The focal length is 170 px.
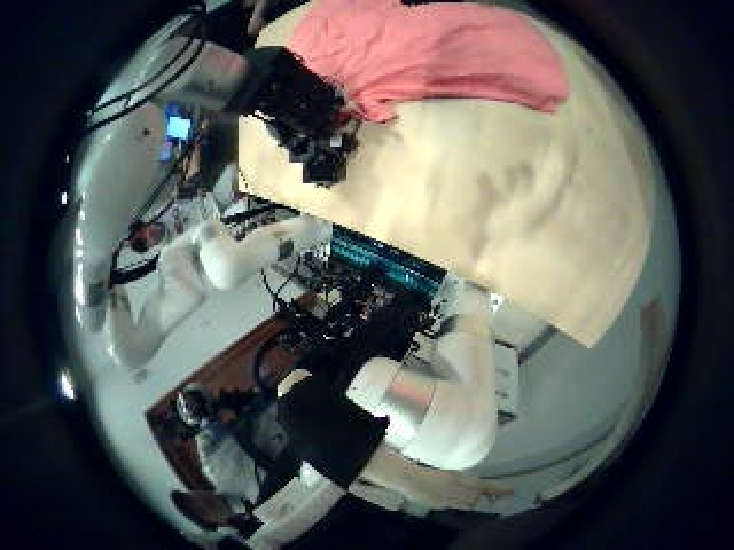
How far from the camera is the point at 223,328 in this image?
1282 millimetres

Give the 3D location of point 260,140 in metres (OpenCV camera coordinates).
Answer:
(-0.326, -0.417, 0.420)

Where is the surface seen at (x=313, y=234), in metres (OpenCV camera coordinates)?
(-0.130, -0.095, 0.450)

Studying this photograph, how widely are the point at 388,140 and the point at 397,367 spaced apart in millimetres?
352

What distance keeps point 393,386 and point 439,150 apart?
33.3 cm

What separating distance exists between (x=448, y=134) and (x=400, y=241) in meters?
0.213

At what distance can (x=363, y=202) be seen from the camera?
346mm

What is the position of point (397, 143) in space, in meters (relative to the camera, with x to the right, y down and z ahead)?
(0.063, -0.221, 0.255)

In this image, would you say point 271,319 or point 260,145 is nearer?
point 260,145

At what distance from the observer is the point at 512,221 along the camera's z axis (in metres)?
0.211

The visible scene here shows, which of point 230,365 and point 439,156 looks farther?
point 230,365

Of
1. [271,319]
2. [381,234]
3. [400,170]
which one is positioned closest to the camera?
[400,170]

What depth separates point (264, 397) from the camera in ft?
1.567

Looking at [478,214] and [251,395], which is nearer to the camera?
[478,214]

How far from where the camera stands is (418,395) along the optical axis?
0.470ft

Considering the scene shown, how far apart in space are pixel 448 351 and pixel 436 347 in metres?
0.029

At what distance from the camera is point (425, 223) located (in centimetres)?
29.7

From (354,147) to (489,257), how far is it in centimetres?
32.6

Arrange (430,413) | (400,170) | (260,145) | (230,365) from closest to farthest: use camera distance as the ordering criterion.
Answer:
1. (430,413)
2. (400,170)
3. (260,145)
4. (230,365)

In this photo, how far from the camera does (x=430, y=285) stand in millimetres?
397

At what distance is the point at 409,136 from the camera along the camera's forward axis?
0.788 ft

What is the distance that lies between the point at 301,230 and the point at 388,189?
24.2 cm

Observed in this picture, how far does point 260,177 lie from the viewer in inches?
19.38
